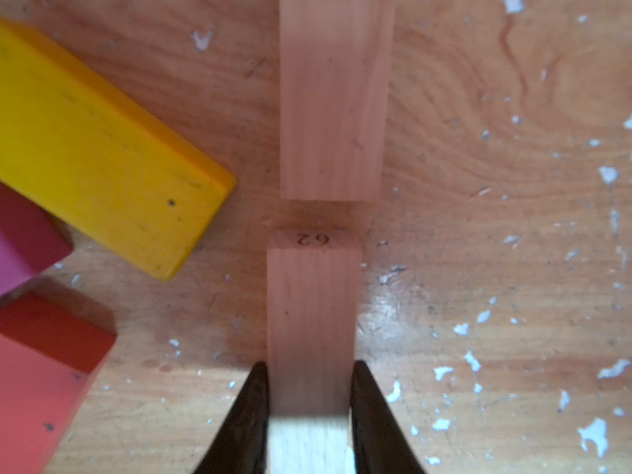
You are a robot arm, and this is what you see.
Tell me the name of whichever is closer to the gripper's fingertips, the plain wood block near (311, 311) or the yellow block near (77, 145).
plain wood block
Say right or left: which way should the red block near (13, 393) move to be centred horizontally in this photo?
right
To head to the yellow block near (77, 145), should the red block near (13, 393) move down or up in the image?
up
